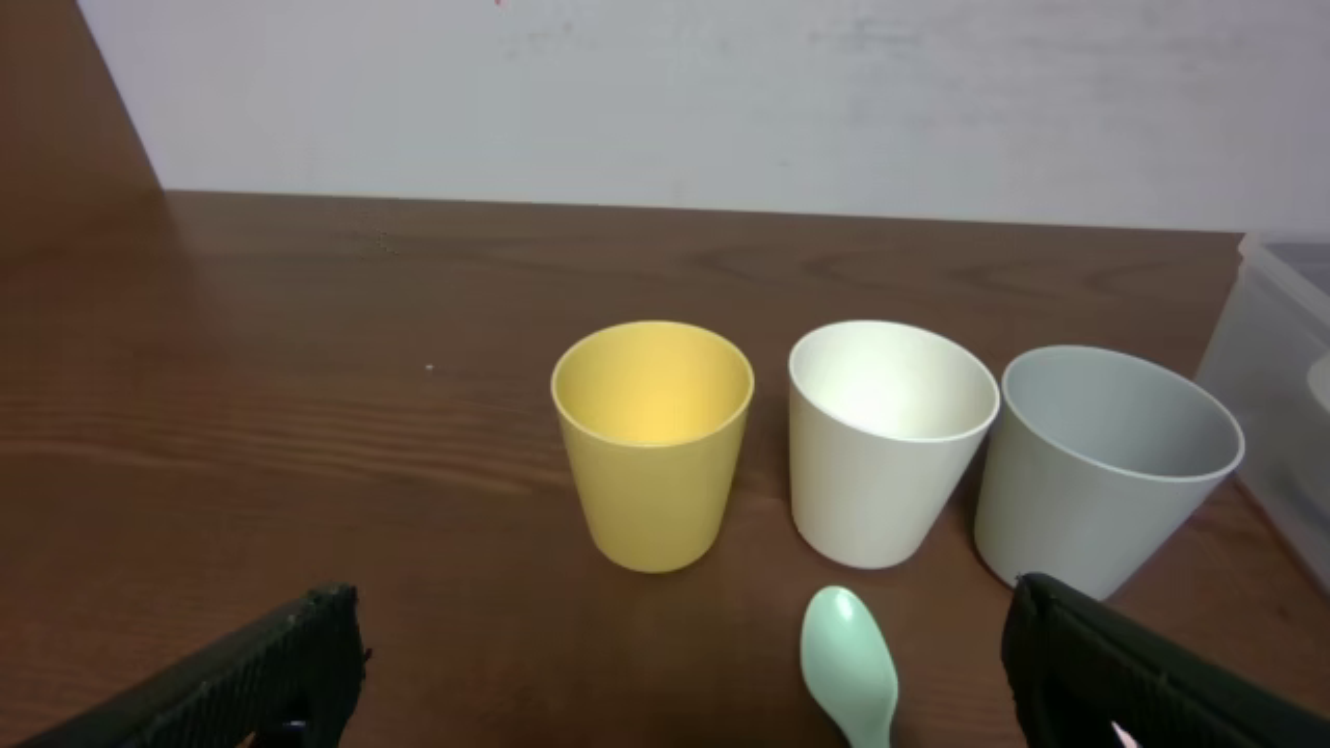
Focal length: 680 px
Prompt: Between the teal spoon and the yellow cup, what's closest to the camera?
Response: teal spoon

